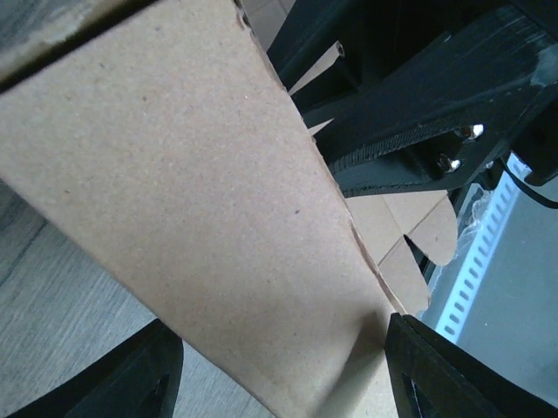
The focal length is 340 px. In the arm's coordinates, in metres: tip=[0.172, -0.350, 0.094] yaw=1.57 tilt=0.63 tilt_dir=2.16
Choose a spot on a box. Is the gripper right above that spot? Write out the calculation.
Box: at (159, 143)
Spot straight below the gripper: (284, 336)
Offset right in the picture ≈ -0.034 m
Offset up in the picture ≈ 0.051 m
Picture right, in the arm's axes = (cos(yaw), sin(yaw)) = (cos(1.57), sin(1.57)) = (0.001, 1.000)
Picture up, in the arm's axes = (-sin(yaw), cos(yaw)) = (-1.000, 0.001)
Move = offset right · picture right + offset up · picture up = -0.034 · (0.001, 1.000) + 0.051 · (-1.000, 0.001) = (-0.051, -0.034) m
New position = tip + move = (0.172, -0.350) + (-0.051, -0.034) = (0.121, -0.384) m
Length of the move = √((-0.051)² + (-0.034)²) = 0.061 m
Lined up (within 0.02 m)? 0.061 ≥ 0.02, so no
